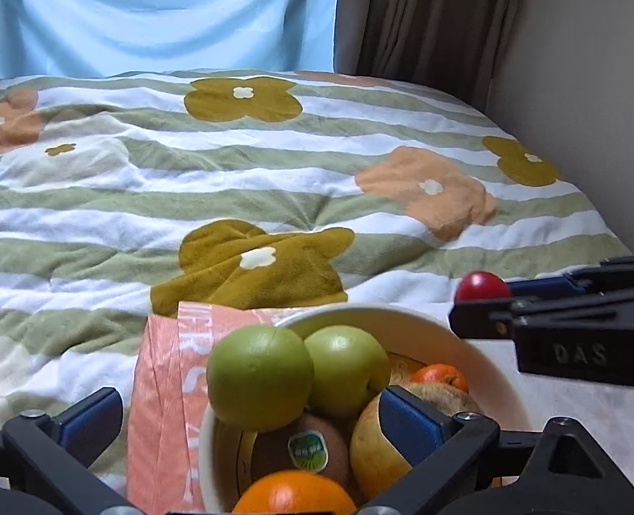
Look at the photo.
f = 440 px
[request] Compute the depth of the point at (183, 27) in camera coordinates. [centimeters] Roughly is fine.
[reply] approx. 121 centimetres
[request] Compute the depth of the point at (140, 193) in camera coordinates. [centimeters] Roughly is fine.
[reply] approx. 68 centimetres
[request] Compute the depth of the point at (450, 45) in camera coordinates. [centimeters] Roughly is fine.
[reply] approx. 134 centimetres
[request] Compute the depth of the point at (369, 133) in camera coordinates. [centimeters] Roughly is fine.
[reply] approx. 94 centimetres
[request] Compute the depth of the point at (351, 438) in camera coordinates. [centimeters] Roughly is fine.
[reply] approx. 21 centimetres
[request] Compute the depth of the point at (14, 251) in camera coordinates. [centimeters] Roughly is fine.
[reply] approx. 54 centimetres
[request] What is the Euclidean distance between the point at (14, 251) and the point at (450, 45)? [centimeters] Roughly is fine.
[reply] approx. 142 centimetres
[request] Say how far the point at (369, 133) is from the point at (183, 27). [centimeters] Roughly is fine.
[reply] approx. 75 centimetres
